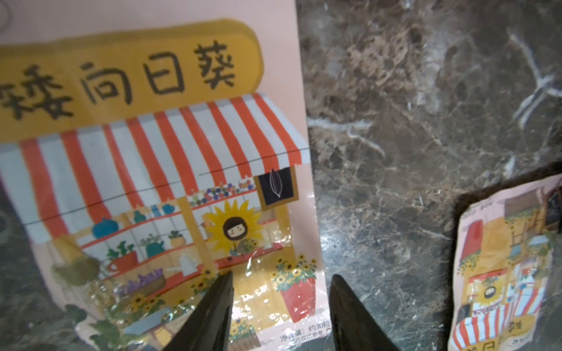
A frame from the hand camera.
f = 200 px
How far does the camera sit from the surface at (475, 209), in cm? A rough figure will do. The depth is 12 cm.
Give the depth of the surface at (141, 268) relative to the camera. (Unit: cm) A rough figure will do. Close to 8 cm.
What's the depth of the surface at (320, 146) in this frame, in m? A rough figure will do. The camera is 0.09 m from the surface at (320, 146).
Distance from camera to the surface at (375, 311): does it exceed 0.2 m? no
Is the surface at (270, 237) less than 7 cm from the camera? no
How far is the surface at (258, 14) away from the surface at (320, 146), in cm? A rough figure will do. The distance is about 5 cm.
